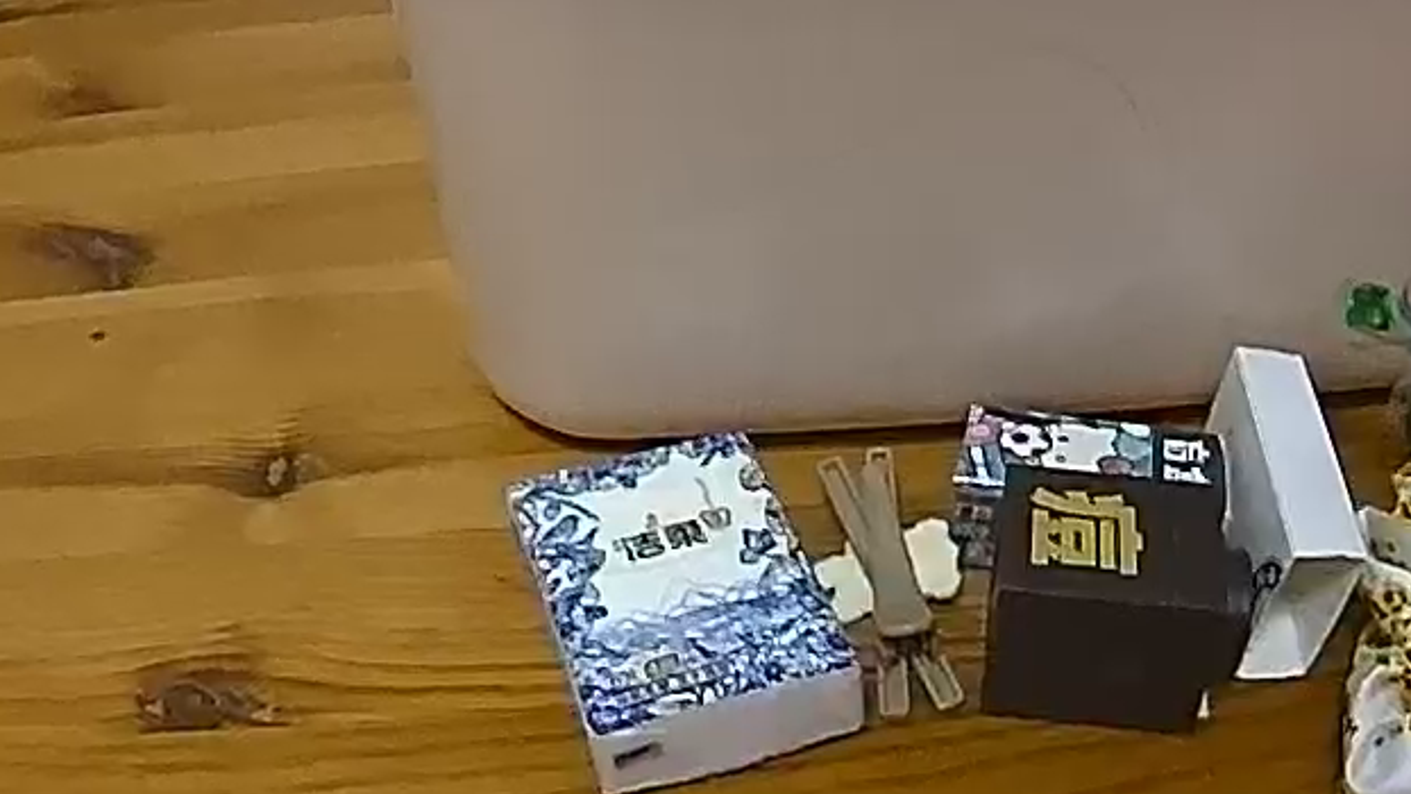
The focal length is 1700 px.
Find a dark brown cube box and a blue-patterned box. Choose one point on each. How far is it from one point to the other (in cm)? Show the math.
Dark brown cube box: pixel (1117, 597), depth ≈ 27.5 cm
Blue-patterned box: pixel (679, 613), depth ≈ 29.4 cm
Offset in the image plane ≈ 7.3 cm
Depth offset = 29.4 − 27.5 = 1.9 cm
Distance = √(offset in the image plane² + depth offset²) = √(7.3² + 1.9²) = 7.5 cm
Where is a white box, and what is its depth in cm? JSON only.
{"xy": [1280, 507], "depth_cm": 29.0}
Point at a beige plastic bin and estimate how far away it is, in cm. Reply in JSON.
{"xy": [1031, 87], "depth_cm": 28.7}
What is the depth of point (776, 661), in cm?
28.4
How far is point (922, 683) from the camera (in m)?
0.304
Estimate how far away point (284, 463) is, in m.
0.369
